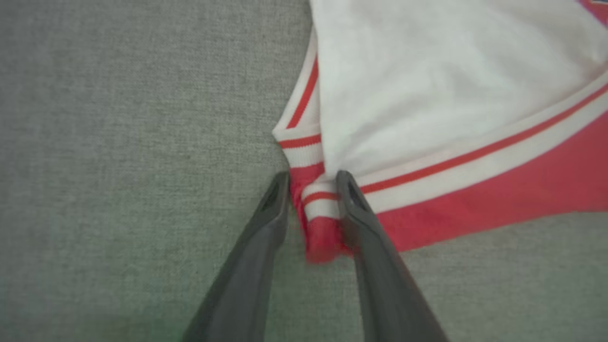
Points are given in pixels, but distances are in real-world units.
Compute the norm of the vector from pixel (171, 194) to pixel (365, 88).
About 9.1 cm.
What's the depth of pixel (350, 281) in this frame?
About 9.2 cm.
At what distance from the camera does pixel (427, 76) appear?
About 10.2 cm.
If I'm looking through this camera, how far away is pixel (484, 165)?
About 10.2 cm.
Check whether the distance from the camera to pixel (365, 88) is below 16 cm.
Yes.
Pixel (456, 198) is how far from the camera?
About 9.9 cm.
